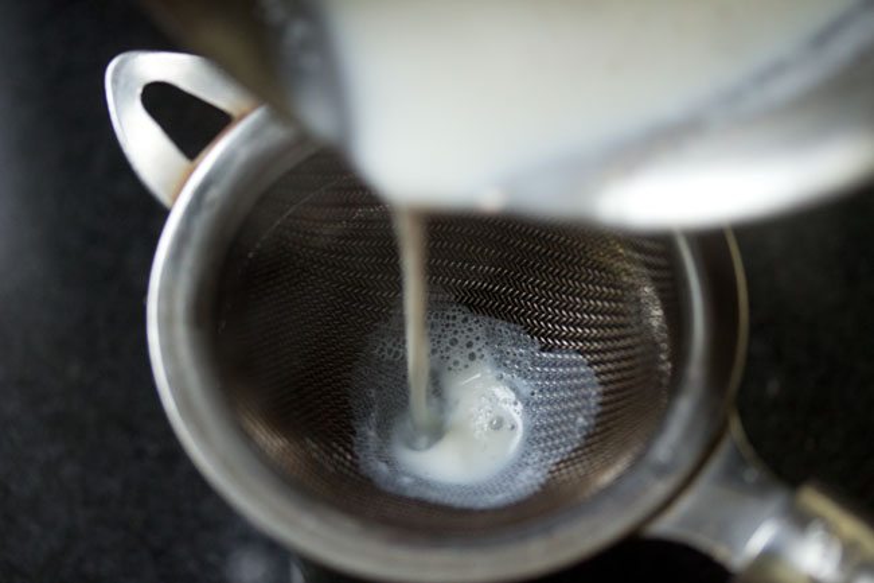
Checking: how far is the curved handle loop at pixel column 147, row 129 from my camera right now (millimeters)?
222 mm
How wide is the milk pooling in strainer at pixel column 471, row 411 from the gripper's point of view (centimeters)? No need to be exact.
4 cm
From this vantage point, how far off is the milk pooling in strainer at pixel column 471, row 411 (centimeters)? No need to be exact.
25 cm
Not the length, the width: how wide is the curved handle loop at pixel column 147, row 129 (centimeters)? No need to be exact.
2 cm
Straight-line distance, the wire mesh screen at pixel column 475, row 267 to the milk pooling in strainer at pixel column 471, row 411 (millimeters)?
21 mm
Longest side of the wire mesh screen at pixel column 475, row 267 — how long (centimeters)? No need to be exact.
6 cm
